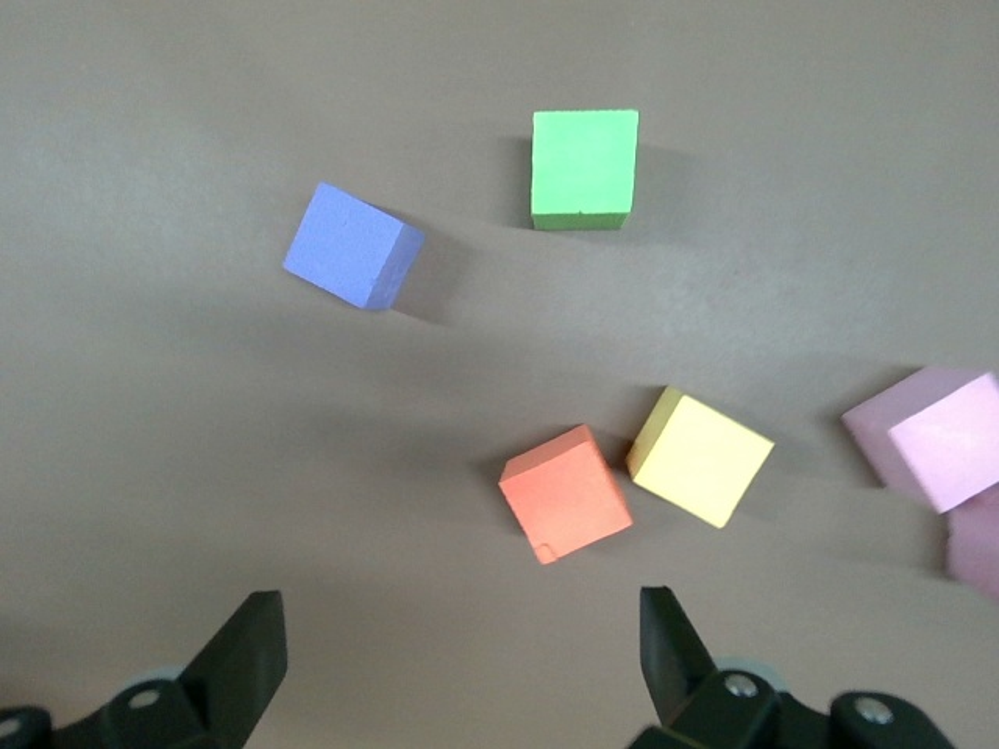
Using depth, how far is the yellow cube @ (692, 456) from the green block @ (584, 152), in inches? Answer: 7.4 inches
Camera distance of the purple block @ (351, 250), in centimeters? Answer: 36.8 centimeters
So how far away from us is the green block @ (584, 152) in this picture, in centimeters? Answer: 34.8 centimeters
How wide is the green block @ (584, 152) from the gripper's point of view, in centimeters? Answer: 5.8 centimeters
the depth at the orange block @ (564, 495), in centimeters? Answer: 37.2 centimeters
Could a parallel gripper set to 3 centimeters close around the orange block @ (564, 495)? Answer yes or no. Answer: No
